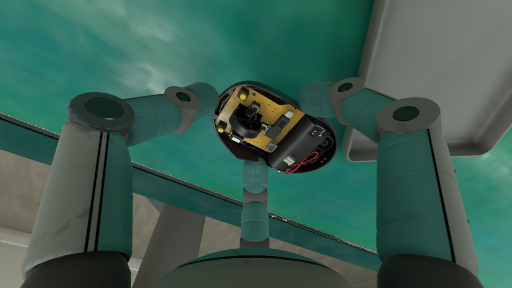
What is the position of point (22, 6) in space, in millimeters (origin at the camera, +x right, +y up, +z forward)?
(-177, 104, 168)

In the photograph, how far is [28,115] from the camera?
229 mm

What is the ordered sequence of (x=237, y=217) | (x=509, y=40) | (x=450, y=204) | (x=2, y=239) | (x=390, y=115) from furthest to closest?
(x=2, y=239)
(x=237, y=217)
(x=509, y=40)
(x=390, y=115)
(x=450, y=204)

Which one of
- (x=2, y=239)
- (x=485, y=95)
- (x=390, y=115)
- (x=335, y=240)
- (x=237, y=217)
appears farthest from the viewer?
(x=2, y=239)

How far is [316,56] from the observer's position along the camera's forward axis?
19.1 centimetres

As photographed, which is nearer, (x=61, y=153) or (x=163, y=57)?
(x=61, y=153)

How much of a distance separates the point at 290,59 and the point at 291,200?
0.202 m

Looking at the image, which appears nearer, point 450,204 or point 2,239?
point 450,204

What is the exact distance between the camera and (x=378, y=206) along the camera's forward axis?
0.241 feet

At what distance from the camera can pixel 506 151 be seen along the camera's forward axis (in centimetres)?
25.9

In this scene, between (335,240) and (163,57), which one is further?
(335,240)

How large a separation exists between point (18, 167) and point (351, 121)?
194.4 centimetres

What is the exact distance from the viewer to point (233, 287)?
0.089 ft

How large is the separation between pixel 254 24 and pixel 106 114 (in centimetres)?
13.5

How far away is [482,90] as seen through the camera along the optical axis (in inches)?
8.14

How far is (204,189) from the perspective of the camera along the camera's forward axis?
306 millimetres

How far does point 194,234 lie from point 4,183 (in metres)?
1.584

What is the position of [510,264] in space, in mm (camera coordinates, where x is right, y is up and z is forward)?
(522, -247, 454)

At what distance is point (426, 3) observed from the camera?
0.163 metres

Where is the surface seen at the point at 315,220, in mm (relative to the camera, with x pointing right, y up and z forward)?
(95, -122, 352)

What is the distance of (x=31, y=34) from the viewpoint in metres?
0.180

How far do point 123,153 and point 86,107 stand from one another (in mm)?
23

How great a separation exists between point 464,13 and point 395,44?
0.049m
